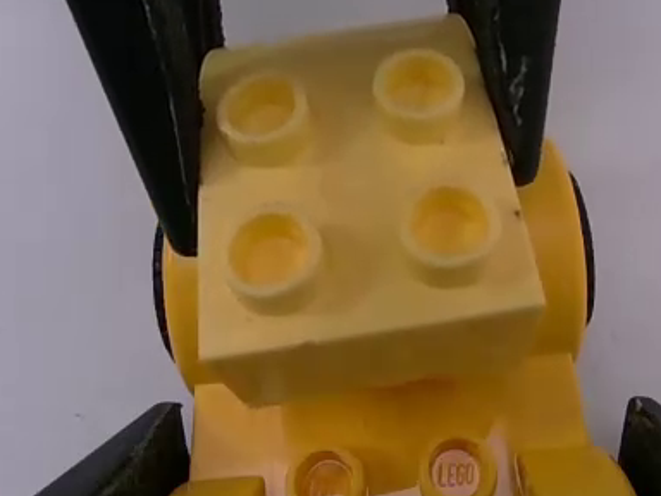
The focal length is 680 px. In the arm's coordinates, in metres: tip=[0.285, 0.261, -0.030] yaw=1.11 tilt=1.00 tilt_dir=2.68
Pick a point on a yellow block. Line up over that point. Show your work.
Yellow block: pixel (369, 260)
Where the gripper would land: (408, 440)
Offset right in the picture ≈ -0.004 m
Offset up in the picture ≈ 0.012 m
Picture right, in the arm's axes = (cos(yaw), sin(yaw)) = (cos(1.11), sin(1.11)) = (0.445, 0.896)
Picture up, in the arm's axes = (-sin(yaw), cos(yaw)) = (-0.896, 0.445)
Move = offset right × picture right + offset up × picture up = -0.004 × (0.445, 0.896) + 0.012 × (-0.896, 0.445) = (-0.013, 0.002) m
Target = tip + move = (0.285, 0.261) + (-0.013, 0.002) = (0.272, 0.263) m
Length of the move = √((-0.013)² + 0.002²) = 0.013 m
Lined up to begin with (within 0.02 m)? 0.013 < 0.02, so yes
